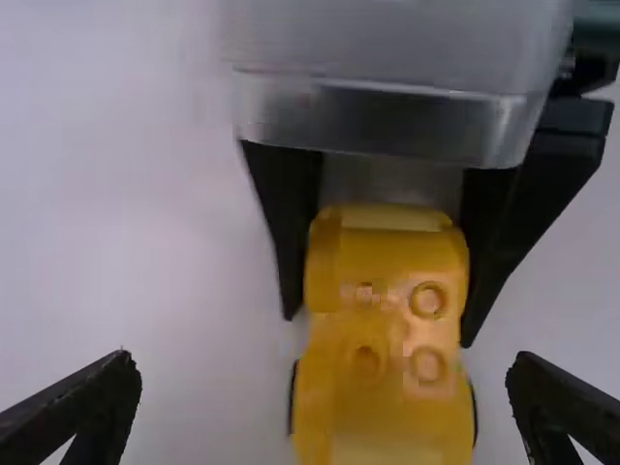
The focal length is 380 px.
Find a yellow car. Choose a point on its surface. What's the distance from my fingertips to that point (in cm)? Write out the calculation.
Where the fingertips would meet: pixel (320, 373), depth: about 9.5 cm
Yellow car: pixel (387, 339), depth: about 12.0 cm
Ahead = object depth - fingertip depth = 12.0 - 9.5 = 2.5 cm
Right of the fingertips: about 2.2 cm
Down from the fingertips: about -0.2 cm
Straight-line distance = sqrt(ahead^2 + right^2 + down^2) = sqrt(2.5^2 + 2.2^2 + (-0.2)^2) = 3.3 cm
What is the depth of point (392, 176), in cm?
17.8
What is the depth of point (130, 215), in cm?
18.0
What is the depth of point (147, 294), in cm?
16.9
